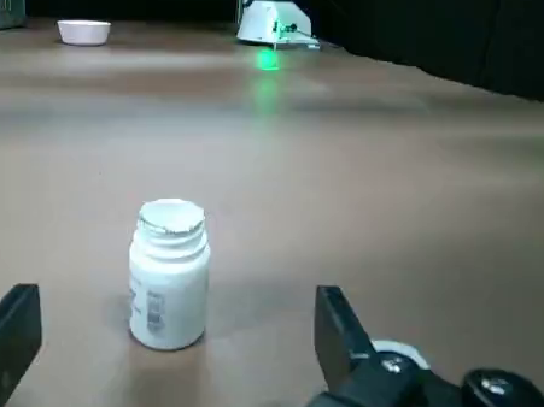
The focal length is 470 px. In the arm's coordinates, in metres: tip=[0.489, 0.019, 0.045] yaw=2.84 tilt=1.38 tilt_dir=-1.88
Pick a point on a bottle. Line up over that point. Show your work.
Bottle: pixel (170, 253)
Spot straight below the gripper: (179, 396)
Offset right in the image ≈ -0.006 m
Offset up in the image ≈ 0.023 m
Image right, in the arm's axes = (cos(yaw), sin(yaw)) = (cos(2.84), sin(2.84)) = (-0.955, 0.297)
Image up, in the arm's axes = (-sin(yaw), cos(yaw)) = (-0.297, -0.955)
Move = offset right * image right + offset up * image up = -0.006 * (-0.955, 0.297) + 0.023 * (-0.297, -0.955) = (-0.001, -0.024) m
New position = tip + move = (0.489, 0.019) + (-0.001, -0.024) = (0.488, -0.005) m
Distance to move = sqrt((-0.001)^2 + (-0.024)^2) = 0.024 m
Lined up before moving (within 0.02 m)? 0.024 >= 0.02, so no
